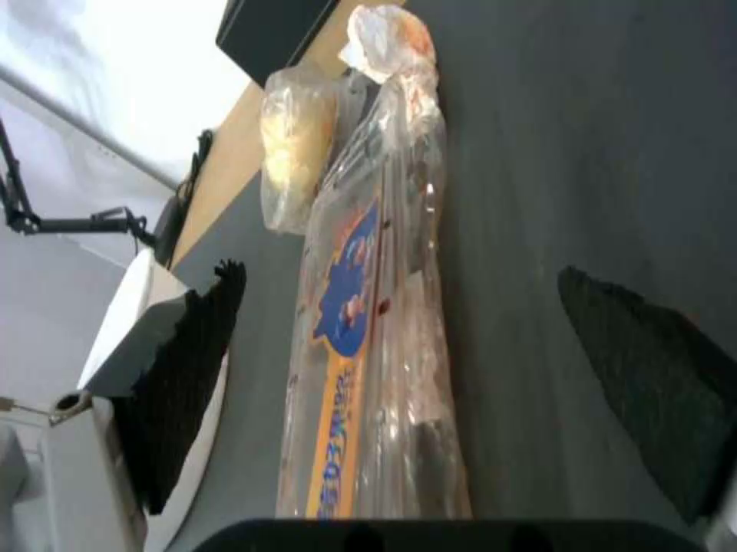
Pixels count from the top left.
Could you estimate how far pixel (695, 169) is from the camera?
Answer:
Pixel (695, 169) sits about 13.7 centimeters away.
Along the viewing direction, how far away is the beige ball located at (295, 153)?
Answer:
31.0 centimeters or so.
What is the Euclidean distance between pixel (254, 201) and the beige ball located at (295, 153)?
Answer:
Roughly 17.2 centimeters in a straight line.
I need to know: is pixel (216, 300) nearer the camera than pixel (666, 126) is? Answer yes or no.
Answer:
yes
Is pixel (608, 327) farther from the camera than pixel (290, 42)? Answer yes or no.
Answer:
no
